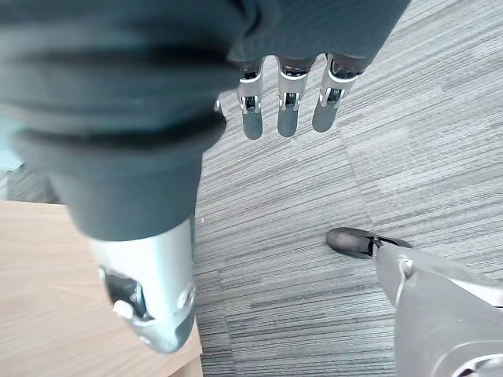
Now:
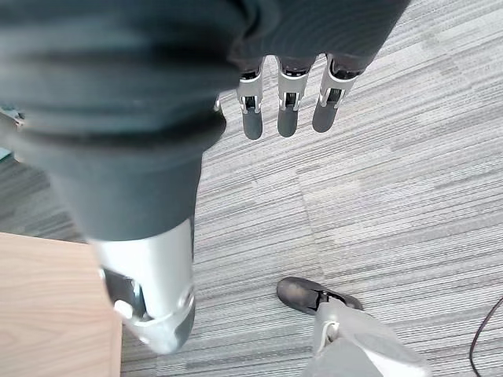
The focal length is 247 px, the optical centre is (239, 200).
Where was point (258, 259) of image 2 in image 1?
[306, 213]
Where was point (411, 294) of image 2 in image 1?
[462, 233]
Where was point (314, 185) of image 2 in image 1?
[358, 137]
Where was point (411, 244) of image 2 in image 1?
[464, 187]
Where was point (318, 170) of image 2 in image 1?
[361, 121]
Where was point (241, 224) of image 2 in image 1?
[285, 182]
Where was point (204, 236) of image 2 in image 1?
[251, 196]
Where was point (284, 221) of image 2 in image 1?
[328, 175]
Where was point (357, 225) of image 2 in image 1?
[406, 173]
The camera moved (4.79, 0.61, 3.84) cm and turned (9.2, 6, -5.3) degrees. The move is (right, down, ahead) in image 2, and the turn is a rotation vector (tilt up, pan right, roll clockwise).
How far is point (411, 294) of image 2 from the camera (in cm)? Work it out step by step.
Match in image 1: (462, 233)
Lens distortion: small
With the camera's turn undone = (462, 233) rotated by (-9.2, -6, 5.3) degrees = (421, 289)
Disparity in x = 421 - 411 = 10 px
Pixels from centre = 421 - 239 = 182 px
Depth = (focal length · move right - pixels from centre · move ahead) / disparity = (247 · 4.79 - 182 · 3.84) / 10 = (1183.13 - 698.88) / 10 = 484.25 / 10 = 48.4 cm
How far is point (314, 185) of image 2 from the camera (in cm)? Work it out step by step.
Match in image 1: (358, 137)
Lens distortion: small
With the camera's turn undone = (358, 137) rotated by (-9.2, -6, 5.3) degrees = (328, 189)
Disparity in x = 328 - 314 = 14 px
Pixels from centre = 328 - 239 = 89 px
Depth = (focal length · move right - pixels from centre · move ahead) / disparity = (247 · 4.79 - 89 · 3.84) / 14 = (1183.13 - 341.76) / 14 = 841.37 / 14 = 60.1 cm
